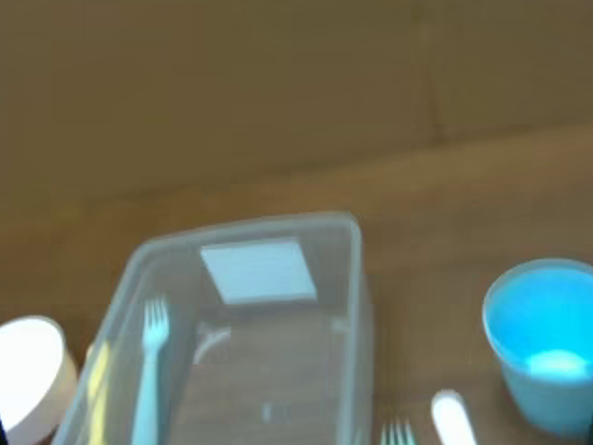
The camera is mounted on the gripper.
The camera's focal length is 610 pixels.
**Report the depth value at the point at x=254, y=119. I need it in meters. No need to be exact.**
0.63 m or so.

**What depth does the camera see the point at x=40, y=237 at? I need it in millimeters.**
Roughly 726 mm.

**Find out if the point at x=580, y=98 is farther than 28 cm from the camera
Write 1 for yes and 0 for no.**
1

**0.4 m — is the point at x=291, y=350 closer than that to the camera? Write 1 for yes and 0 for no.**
0

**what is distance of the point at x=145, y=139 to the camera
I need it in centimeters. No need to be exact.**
The depth is 67 cm.

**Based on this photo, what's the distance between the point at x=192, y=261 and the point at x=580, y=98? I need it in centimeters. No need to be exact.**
About 38 cm apart.

